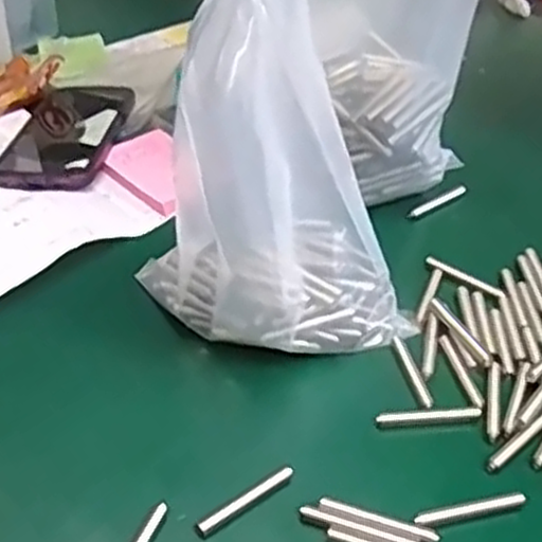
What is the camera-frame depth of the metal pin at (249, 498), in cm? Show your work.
Opposite edges: (197, 533), (293, 469)
Actual size across the view ≈ 5.7 cm
Apparent size = √((293 - 197)² + (533 - 469)²) = 115 px
Focal length ≈ 810 px
Depth = focal length · actual size / apparent size = 810 · 5.7 / 115 = 40.1 cm
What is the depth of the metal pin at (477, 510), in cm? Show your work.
Opposite edges: (415, 523), (526, 498)
Actual size across the view ≈ 5.6 cm
Apparent size = √((526 - 415)² + (523 - 498)²) = 114 px
Depth = focal length · actual size / apparent size = 810 · 5.6 / 114 = 39.8 cm
